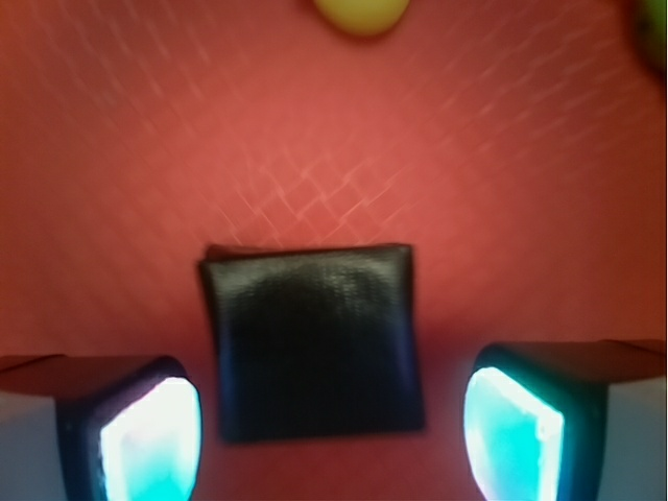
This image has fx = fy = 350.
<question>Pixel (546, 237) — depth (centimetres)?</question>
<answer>Maybe 12.1 centimetres.</answer>
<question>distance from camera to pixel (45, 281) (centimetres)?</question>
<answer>I'd estimate 10.4 centimetres.</answer>
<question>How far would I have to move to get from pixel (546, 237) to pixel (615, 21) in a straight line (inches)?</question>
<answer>roughly 3.8 inches</answer>
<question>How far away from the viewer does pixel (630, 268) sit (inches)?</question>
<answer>Pixel (630, 268) sits about 4.9 inches away.</answer>
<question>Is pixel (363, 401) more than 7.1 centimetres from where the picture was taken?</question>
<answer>Yes.</answer>
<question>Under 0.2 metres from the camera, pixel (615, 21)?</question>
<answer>Yes.</answer>
